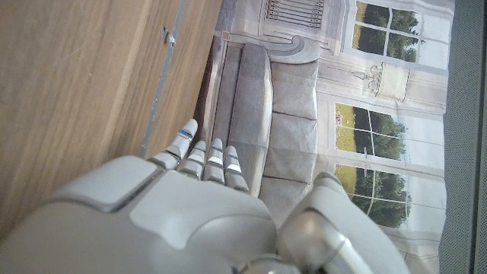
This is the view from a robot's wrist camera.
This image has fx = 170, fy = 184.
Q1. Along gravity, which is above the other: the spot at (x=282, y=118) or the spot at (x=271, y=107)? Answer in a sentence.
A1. The spot at (x=282, y=118) is higher.

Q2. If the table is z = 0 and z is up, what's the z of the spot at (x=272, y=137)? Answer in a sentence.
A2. It's 0.247 metres up.

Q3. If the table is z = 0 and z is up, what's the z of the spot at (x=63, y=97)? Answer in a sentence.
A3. Its height is 0.000 metres.

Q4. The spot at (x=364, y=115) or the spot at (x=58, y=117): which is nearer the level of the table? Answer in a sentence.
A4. It's the spot at (x=58, y=117).

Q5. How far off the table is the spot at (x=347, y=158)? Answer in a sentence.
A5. It's 0.480 metres up.

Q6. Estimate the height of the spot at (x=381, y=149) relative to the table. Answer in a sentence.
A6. It's 0.597 metres up.

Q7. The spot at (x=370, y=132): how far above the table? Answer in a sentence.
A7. It's 0.558 metres up.

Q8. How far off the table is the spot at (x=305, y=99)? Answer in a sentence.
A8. It's 0.331 metres up.

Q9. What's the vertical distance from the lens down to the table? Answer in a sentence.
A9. The camera is at 0.111 metres.

